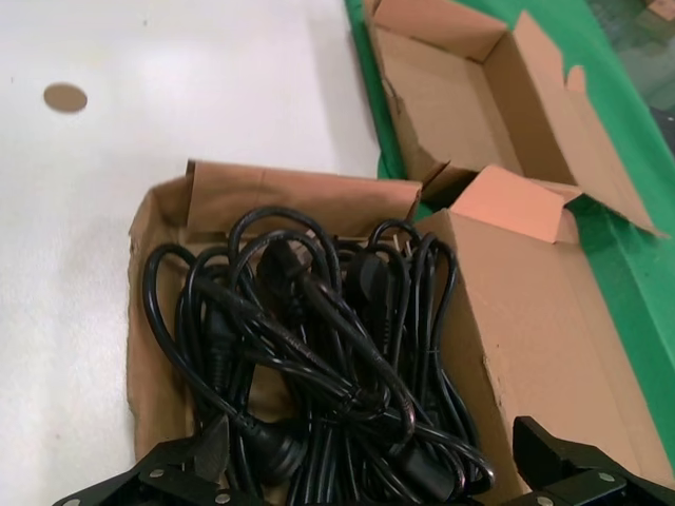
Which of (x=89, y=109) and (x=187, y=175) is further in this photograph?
(x=89, y=109)

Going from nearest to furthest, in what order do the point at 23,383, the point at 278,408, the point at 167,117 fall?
the point at 23,383
the point at 278,408
the point at 167,117

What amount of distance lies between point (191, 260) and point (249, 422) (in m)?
0.105

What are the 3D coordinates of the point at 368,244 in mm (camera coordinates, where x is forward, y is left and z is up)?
(314, -22, 9)

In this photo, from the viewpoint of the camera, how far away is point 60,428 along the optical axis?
21.6 centimetres

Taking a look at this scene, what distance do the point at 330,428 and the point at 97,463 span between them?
0.412ft

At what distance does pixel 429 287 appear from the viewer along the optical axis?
0.297 metres

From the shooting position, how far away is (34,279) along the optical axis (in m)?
0.239

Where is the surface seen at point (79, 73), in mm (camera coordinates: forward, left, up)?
(307, 195, 137)

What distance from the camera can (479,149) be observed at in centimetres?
46.2

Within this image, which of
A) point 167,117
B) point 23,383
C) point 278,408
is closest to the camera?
point 23,383

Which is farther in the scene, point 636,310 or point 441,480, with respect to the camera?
point 636,310

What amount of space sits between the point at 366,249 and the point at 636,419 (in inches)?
12.02

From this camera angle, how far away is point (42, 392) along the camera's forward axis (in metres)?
0.219

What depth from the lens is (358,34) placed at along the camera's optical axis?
462 millimetres

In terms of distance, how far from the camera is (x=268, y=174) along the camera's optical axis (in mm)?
262

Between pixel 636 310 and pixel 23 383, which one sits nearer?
pixel 23 383

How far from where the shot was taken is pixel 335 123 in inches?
15.45

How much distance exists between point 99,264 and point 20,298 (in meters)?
0.044

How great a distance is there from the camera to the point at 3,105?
0.274 m

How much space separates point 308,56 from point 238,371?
32.3 centimetres

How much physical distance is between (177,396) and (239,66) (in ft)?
0.944

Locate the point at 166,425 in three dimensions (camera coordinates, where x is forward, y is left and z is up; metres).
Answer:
(0.220, 0.093, -0.091)
